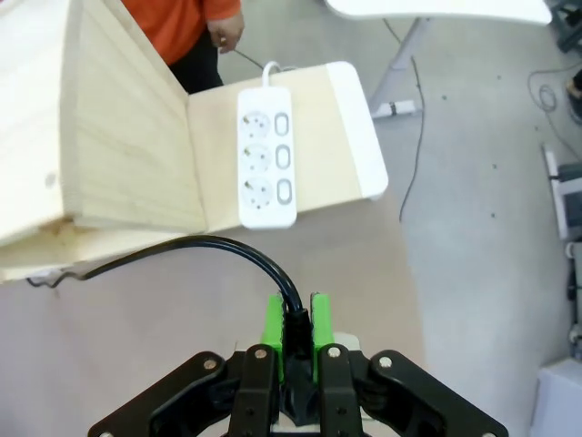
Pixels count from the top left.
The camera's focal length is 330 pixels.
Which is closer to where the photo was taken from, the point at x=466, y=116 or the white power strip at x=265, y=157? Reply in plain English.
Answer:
The closer one is the white power strip at x=265, y=157.
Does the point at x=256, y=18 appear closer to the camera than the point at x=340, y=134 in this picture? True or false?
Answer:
false
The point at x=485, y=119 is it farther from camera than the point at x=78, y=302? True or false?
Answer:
true
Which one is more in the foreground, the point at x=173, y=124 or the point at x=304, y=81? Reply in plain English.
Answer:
The point at x=173, y=124 is the nearer one.
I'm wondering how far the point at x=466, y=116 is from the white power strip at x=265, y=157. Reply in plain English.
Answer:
approx 57.1 inches
